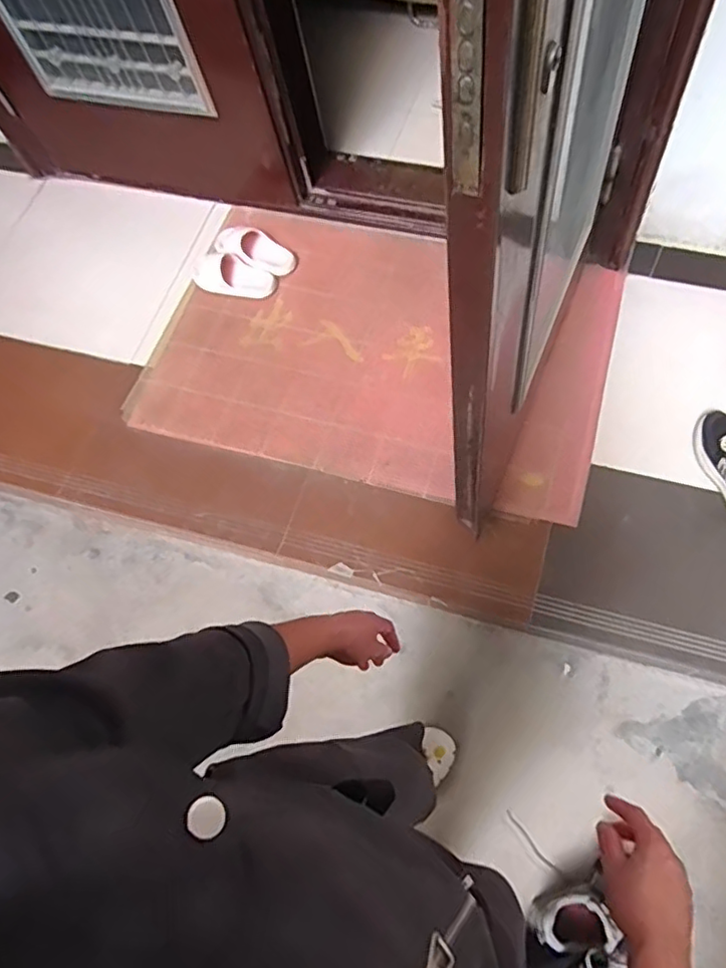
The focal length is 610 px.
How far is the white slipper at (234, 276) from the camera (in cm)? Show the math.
Edge pixels: (195, 270), (277, 284)
True size across the line of sight ≈ 24.4 cm
Size in pixels = √((277 - 195)² + (284 - 270)²) = 83 px
Depth = focal length · true size / size in pixels = 610 · 24.4 / 83 = 179.3 cm
